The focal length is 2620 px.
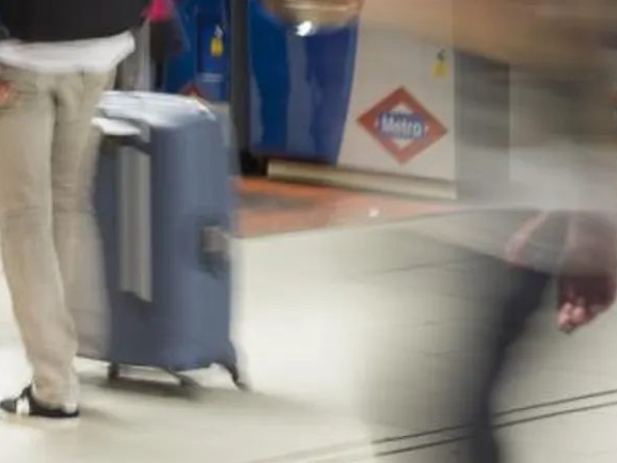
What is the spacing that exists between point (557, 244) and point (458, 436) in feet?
1.08

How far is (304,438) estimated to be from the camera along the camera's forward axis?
6476mm

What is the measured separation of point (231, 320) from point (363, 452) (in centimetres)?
98

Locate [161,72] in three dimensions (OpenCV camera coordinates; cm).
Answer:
(-62, -67, 1106)

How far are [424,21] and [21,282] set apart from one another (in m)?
2.65

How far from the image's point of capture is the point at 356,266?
9.03 m

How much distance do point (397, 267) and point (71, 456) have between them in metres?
2.80

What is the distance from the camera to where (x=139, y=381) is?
714cm

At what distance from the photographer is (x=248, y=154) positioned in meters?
11.3

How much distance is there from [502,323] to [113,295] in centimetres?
310

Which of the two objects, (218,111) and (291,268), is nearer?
(218,111)

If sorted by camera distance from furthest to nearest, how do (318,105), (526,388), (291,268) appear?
(318,105) → (291,268) → (526,388)

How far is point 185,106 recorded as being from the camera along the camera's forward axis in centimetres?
702

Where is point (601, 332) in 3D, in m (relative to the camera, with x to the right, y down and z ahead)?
(0.87, 0.30, 7.77)

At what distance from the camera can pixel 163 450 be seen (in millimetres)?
6343

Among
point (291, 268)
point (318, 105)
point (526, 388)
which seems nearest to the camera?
point (526, 388)

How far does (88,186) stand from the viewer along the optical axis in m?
6.59

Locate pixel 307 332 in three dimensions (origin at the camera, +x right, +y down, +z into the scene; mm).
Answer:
(-3, 302, 7852)

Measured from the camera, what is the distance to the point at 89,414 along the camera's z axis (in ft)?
22.1

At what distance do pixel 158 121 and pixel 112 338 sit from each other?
1.99 feet

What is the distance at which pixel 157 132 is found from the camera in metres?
6.87

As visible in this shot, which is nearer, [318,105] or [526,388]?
[526,388]
